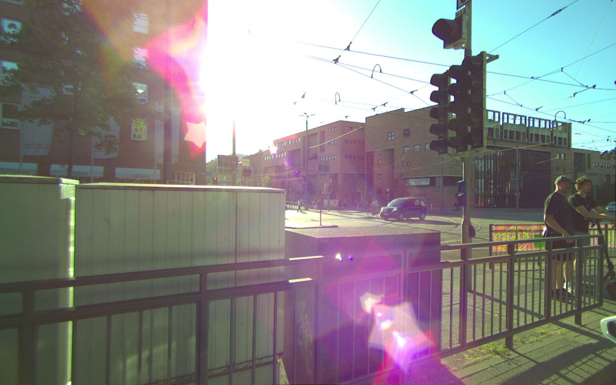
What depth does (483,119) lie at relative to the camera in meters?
4.56

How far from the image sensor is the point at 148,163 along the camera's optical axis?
2561 cm

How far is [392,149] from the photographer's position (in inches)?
2900

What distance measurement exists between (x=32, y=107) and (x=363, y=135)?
2792 inches

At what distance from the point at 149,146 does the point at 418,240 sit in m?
22.6

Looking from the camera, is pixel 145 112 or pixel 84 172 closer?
pixel 145 112

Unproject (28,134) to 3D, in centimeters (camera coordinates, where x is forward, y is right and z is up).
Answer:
(1833, -1637, 335)

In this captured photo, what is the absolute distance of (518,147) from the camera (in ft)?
236

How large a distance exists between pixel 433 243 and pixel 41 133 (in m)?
22.0

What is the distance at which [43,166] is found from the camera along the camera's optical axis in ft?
73.1

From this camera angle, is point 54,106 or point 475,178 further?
point 475,178

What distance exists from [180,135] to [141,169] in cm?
414

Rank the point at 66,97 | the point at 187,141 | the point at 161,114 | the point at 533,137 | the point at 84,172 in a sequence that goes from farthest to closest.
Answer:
1. the point at 533,137
2. the point at 187,141
3. the point at 84,172
4. the point at 161,114
5. the point at 66,97

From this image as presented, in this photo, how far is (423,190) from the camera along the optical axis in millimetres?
58707

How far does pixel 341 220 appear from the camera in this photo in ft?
72.4

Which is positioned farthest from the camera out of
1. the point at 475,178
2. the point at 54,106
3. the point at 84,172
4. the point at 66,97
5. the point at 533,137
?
the point at 533,137

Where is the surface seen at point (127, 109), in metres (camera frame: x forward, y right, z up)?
(12.67, -7.34, 3.29)

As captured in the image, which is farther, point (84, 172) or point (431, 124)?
point (84, 172)

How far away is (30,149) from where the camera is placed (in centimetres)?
1835

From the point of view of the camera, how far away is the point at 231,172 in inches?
1279

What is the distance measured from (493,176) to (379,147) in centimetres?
2435

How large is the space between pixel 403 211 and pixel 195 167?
58.4ft

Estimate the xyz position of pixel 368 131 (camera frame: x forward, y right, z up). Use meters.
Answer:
(76.68, 14.00, 14.86)
